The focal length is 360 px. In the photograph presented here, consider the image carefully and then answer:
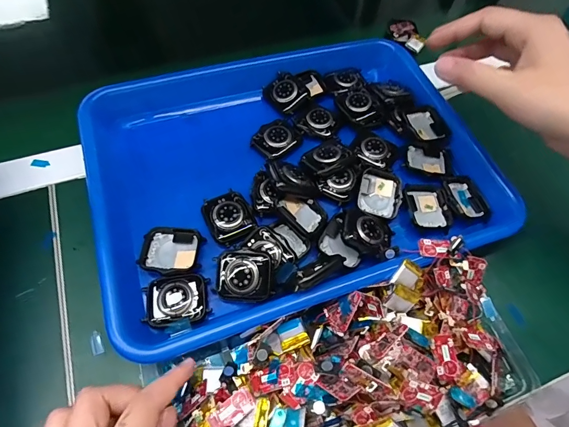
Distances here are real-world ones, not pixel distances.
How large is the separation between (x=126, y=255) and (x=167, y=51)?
1.518 m

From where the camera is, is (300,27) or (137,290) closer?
(137,290)

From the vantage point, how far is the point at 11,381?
282 millimetres

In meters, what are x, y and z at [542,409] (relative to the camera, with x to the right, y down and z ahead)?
(0.448, 0.340, 0.630)

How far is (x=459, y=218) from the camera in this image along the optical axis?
0.300 meters

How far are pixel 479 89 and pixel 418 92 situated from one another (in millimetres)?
115

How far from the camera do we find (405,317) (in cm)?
25.4

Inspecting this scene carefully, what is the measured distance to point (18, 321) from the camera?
1.008ft

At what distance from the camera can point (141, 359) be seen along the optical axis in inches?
8.73

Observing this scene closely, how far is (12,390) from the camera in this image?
0.921ft

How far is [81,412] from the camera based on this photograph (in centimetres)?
19.2

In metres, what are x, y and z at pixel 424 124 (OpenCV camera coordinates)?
(0.136, -0.086, 0.351)

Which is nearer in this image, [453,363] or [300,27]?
[453,363]

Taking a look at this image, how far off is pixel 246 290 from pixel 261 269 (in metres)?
0.018

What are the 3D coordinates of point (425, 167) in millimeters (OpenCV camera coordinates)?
(131, -43, 337)

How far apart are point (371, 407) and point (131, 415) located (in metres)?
0.141

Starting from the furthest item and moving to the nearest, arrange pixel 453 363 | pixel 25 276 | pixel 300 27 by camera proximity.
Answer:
pixel 300 27
pixel 25 276
pixel 453 363

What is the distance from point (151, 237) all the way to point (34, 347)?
6.09 inches

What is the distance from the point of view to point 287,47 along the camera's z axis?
2091 mm

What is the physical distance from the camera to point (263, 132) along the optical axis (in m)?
0.332

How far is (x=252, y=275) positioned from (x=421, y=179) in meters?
0.175

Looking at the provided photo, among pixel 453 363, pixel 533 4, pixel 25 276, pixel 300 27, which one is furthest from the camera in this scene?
pixel 300 27

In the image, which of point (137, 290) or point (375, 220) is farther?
point (375, 220)
